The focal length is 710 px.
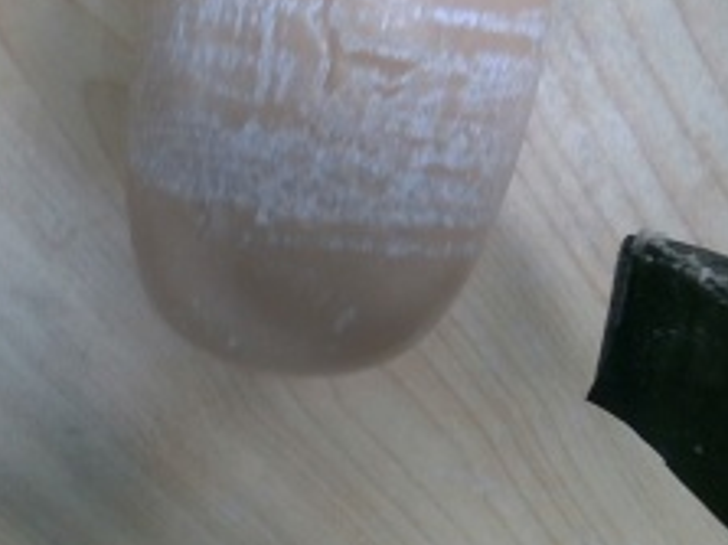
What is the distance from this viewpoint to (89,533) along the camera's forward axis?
147mm

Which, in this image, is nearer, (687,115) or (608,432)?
(687,115)

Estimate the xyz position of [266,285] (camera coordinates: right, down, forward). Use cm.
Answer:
(-1.4, 0.2, 10.1)

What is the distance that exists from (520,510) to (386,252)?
8.3 cm

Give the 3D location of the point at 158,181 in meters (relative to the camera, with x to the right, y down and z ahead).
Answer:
(-0.029, -0.013, 0.096)

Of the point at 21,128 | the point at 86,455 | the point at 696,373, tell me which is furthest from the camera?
the point at 86,455

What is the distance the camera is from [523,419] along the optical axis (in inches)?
5.92

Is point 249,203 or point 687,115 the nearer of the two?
point 249,203

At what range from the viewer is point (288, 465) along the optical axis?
14.7cm

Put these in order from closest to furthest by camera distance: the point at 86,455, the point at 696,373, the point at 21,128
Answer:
the point at 696,373 < the point at 21,128 < the point at 86,455

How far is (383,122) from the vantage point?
93mm

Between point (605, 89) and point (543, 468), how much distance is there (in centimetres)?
7.6

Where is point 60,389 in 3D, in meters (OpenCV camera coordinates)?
(-0.060, 0.023, 0.133)

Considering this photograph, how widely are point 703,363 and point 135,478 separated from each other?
0.349 ft

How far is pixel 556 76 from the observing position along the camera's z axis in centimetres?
12.5

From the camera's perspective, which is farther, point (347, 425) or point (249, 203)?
point (347, 425)

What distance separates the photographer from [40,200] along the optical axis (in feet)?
0.39

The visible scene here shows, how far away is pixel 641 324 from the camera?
3.74 inches

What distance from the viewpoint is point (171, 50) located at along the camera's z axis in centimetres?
8.8

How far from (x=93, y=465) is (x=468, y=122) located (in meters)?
0.10

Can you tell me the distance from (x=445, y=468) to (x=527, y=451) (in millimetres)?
17

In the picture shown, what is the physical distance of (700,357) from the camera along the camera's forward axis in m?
0.09
